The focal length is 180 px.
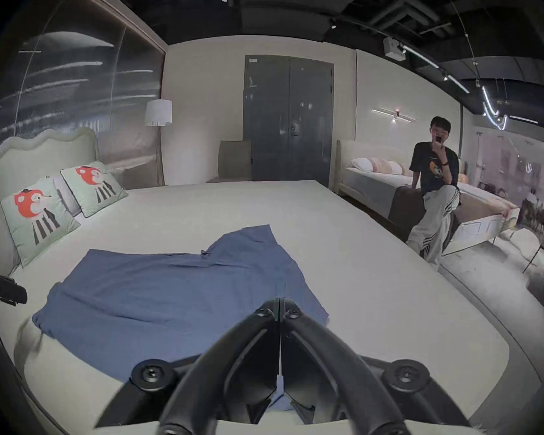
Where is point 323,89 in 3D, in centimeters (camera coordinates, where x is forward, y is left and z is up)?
(239.3, -78.9, 208.4)

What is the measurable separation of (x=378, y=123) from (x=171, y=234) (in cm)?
351.9

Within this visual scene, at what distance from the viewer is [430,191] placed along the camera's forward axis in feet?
3.581

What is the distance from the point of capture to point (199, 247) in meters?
0.474

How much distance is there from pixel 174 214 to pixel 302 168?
2.489m

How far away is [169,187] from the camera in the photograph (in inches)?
48.24

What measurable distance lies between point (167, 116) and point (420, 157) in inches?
108.24

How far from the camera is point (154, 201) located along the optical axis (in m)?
0.901

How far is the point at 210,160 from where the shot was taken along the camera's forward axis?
105.03 inches

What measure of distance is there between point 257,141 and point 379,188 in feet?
6.117

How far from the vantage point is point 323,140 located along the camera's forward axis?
8.964 ft

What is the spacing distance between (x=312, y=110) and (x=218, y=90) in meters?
1.491

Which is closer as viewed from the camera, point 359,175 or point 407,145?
point 359,175

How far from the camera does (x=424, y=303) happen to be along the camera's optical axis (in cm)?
25.7

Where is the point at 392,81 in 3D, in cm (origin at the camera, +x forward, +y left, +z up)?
(229.2, -221.8, 262.0)

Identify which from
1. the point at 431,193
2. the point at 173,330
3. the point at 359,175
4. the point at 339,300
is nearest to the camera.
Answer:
the point at 173,330

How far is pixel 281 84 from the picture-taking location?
2334 mm

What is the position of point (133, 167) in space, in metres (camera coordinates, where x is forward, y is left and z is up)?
(1.803, 1.737, 0.623)

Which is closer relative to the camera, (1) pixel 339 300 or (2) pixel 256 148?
(1) pixel 339 300

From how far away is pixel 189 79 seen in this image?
84.60 inches

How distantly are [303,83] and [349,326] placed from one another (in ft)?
10.267

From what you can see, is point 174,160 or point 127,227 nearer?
point 127,227

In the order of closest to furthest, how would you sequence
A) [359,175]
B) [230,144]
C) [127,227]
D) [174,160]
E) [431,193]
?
[127,227] → [431,193] → [230,144] → [359,175] → [174,160]
